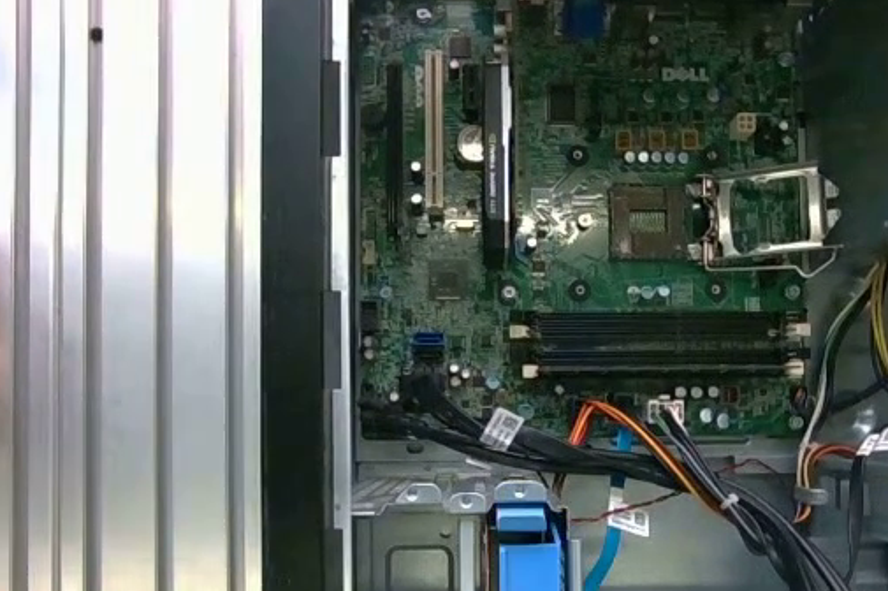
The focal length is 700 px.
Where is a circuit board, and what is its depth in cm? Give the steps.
Location: (660, 102)
Endpoints: (576, 398), (581, 41)
Size in the image = √((581 − 576)² + (398 − 41)²) = 357 px
Physical size ≈ 19.9 cm
Distance from the camera = focal length × physical size ÷ size in the image = 700 × 19.9 ÷ 357 = 39.0 cm
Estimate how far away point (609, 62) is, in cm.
38.5
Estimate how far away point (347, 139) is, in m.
0.23
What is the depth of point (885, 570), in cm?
38.6
